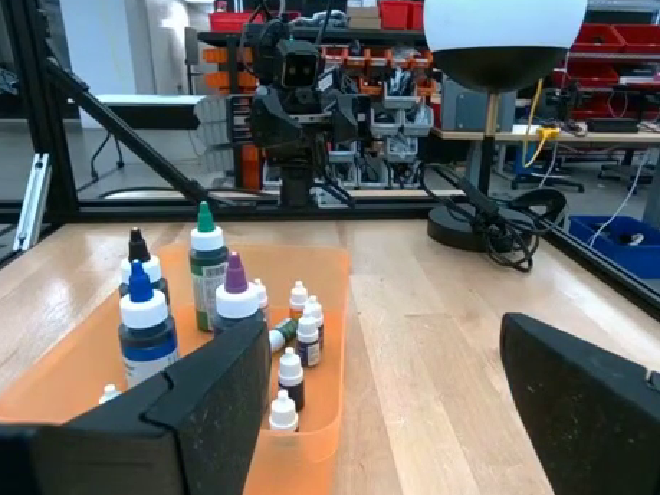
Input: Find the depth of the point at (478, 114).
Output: 2264 millimeters
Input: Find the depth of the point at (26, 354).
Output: 398 millimeters
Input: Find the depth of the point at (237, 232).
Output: 691 millimeters
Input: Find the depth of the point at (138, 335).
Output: 280 millimeters
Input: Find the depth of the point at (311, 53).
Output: 554 millimeters
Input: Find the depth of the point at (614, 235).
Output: 2522 millimeters
